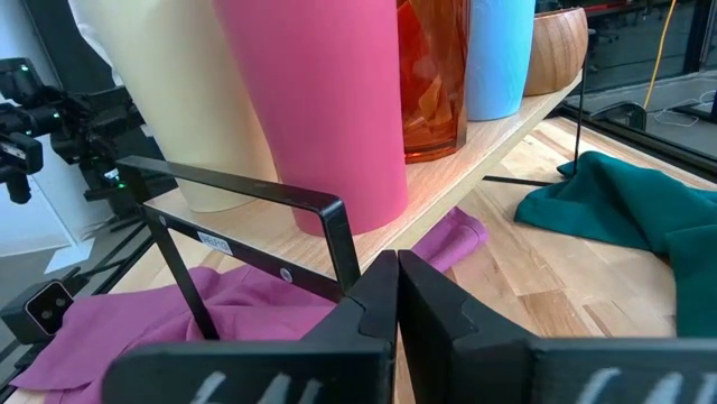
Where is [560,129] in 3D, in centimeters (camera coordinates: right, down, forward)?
(36.0, -13.3, 66.9)

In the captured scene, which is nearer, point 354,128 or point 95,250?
point 354,128

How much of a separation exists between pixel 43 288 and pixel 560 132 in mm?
767

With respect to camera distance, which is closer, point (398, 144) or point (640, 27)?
point (398, 144)

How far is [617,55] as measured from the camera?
3445 millimetres

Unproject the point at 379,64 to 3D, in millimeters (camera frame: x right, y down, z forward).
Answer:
(5, -52, 137)

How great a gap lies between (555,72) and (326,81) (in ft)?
0.844

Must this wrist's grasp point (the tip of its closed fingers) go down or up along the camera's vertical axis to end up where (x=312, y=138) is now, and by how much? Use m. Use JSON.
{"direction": "up", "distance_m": 0.043}

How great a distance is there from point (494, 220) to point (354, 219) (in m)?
0.314

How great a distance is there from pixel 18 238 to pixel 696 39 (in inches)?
254.42

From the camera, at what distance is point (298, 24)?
0.393 feet

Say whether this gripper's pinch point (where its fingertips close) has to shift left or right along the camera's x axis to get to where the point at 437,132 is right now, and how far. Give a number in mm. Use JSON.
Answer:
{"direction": "right", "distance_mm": 34}

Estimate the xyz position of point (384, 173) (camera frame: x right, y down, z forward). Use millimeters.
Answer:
(8, -12, 158)

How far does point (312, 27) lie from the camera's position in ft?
0.395

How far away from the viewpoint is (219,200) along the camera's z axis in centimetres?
21.6

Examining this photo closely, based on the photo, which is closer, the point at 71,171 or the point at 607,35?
the point at 71,171

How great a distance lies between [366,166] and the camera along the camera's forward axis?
0.151 meters

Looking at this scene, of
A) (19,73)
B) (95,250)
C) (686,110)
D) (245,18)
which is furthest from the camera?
(686,110)

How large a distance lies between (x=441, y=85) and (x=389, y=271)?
15.4cm

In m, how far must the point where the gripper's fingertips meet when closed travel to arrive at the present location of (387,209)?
0.058

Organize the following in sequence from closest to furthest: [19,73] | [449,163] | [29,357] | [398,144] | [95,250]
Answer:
[398,144]
[449,163]
[29,357]
[19,73]
[95,250]

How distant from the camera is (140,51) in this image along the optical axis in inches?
6.78

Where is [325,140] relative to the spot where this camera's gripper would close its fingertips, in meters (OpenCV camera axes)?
(-0.026, -0.042, 0.033)

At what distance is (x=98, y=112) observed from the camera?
79.1cm

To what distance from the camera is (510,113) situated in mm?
289

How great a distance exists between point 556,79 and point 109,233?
11.665 feet

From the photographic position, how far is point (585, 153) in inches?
18.14
